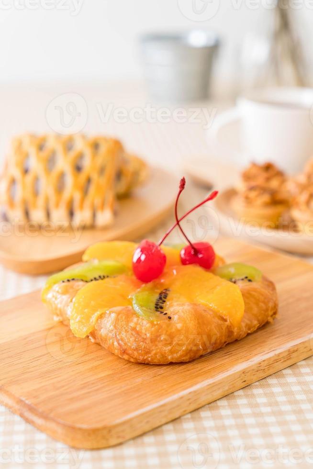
Measured from the camera, the baked pastry on plate seen at column 161, row 300 is 44.3 cm away.
Between pixel column 234, row 348 and the kiwi slice seen at column 85, row 273, the distance is 8.2 cm.
The camera is separated from the kiwi slice seen at column 85, row 273 by 46.7 cm.
